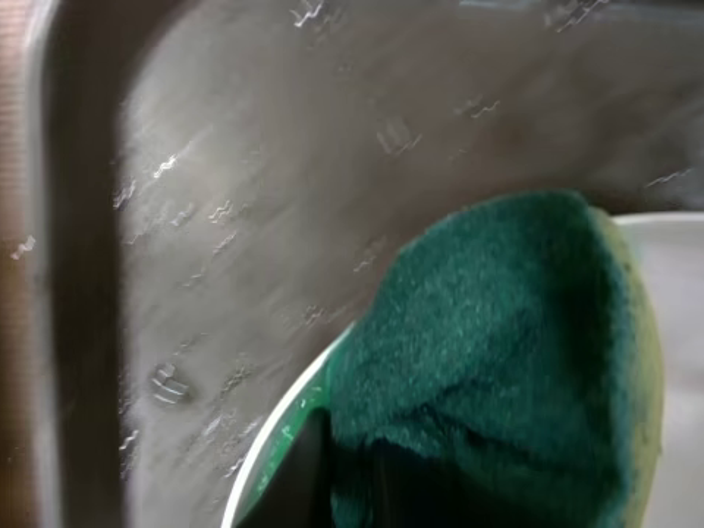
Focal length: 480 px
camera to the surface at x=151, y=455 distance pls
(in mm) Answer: approximately 126 millimetres
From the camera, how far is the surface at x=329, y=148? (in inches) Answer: approximately 4.2 inches
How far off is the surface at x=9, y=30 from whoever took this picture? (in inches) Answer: approximately 4.2 inches
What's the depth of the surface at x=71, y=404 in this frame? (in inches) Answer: approximately 4.9 inches
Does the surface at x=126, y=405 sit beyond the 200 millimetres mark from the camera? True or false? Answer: false
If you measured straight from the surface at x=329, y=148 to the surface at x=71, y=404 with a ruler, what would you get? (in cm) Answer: approximately 9.4 centimetres
